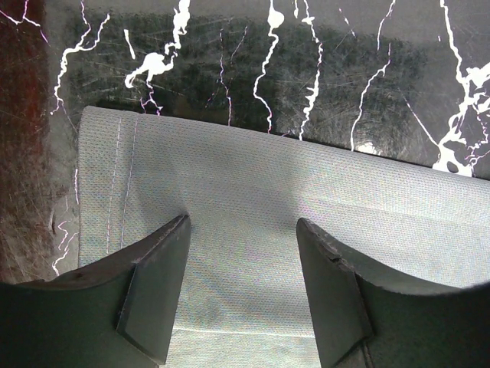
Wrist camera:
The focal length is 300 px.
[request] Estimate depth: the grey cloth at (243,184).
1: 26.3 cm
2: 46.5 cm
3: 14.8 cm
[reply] 3
